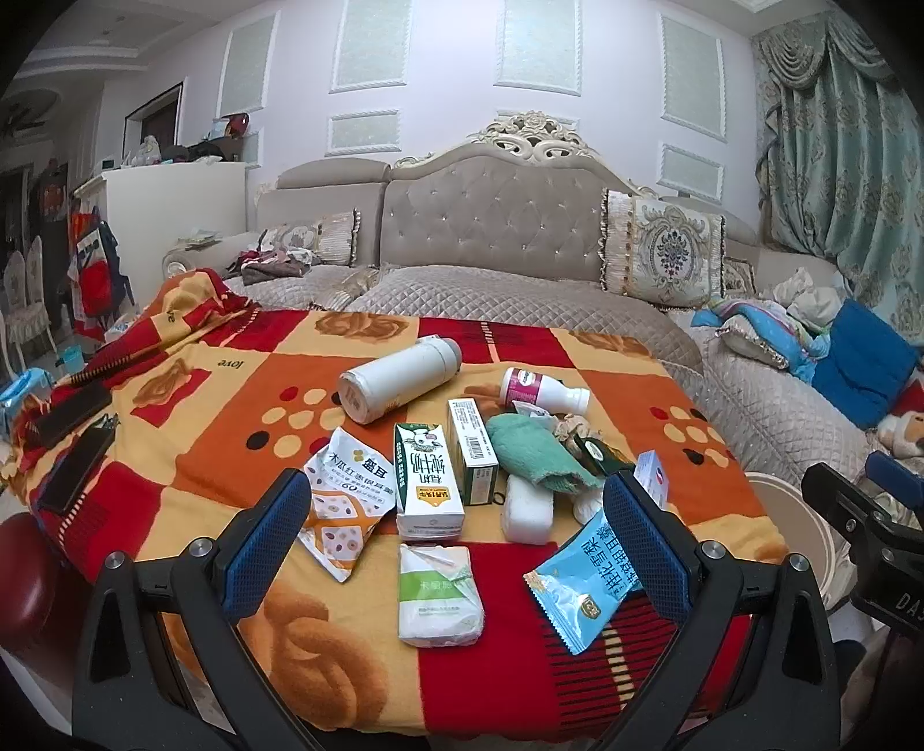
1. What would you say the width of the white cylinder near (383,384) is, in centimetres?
I'd put it at 5.9 centimetres.
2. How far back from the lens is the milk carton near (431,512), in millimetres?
I'd estimate 251 millimetres.
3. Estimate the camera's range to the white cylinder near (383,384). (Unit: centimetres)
It's roughly 38.7 centimetres from the lens.
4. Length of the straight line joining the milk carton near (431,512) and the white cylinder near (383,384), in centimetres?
They're about 17.6 centimetres apart.
